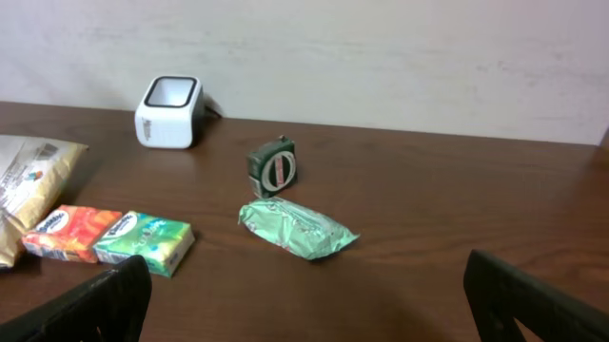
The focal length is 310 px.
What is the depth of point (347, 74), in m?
0.54
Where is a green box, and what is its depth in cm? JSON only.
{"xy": [271, 161], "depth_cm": 37.2}
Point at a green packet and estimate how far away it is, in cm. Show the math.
Position in the image: (284, 222)
Edges: (248, 204), (339, 249)
Size in pixels = √((339 - 248)² + (249 - 204)²) = 102 px
Real size ≈ 10.6 cm
Depth = focal length × real size / size in pixels = 310 × 10.6 / 102 = 32.2 cm
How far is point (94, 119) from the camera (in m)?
0.58
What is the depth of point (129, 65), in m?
0.56
